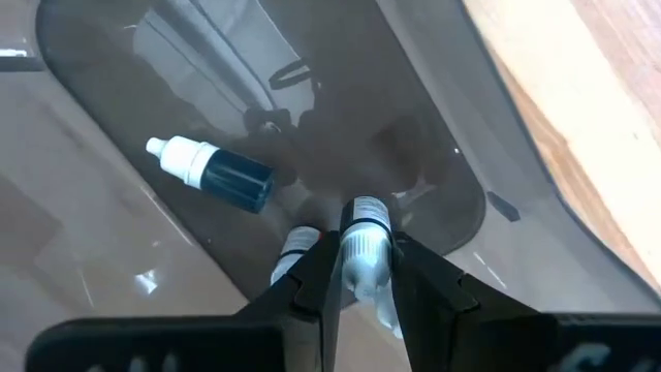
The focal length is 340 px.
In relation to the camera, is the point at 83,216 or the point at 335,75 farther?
the point at 83,216

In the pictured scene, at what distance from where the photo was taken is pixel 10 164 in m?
0.149

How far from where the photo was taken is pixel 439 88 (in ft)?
0.414

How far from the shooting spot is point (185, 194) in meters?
0.148

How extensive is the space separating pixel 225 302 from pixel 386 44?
0.456 ft

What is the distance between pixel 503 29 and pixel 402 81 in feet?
0.128

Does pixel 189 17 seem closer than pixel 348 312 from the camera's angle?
Yes

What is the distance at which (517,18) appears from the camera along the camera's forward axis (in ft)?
0.383

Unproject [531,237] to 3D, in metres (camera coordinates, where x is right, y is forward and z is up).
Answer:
(0.085, 0.144, -0.022)

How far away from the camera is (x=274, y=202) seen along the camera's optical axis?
0.146 meters

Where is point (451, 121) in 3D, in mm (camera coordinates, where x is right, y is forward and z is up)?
(45, 130, 26)

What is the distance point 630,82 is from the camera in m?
0.121

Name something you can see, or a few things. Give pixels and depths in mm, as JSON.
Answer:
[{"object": "white cap", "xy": [184, 158], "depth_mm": 123}, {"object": "small whitish bottle", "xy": [364, 243], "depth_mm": 98}]

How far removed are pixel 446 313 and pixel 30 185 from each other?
185mm

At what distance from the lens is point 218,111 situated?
0.441 ft

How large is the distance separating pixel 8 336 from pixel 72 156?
0.120 m

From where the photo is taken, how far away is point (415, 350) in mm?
79
